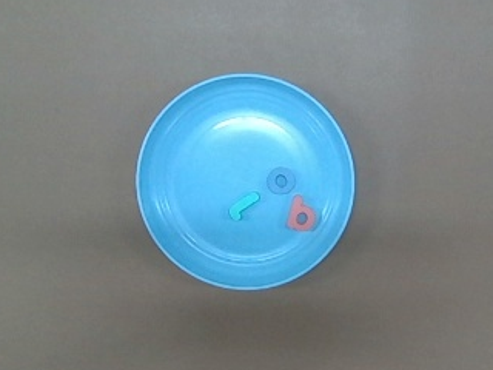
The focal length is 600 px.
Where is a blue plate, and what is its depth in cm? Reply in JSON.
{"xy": [245, 165], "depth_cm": 55.7}
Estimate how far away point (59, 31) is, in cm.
54.1
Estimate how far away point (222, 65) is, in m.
0.547
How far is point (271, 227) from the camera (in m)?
0.565
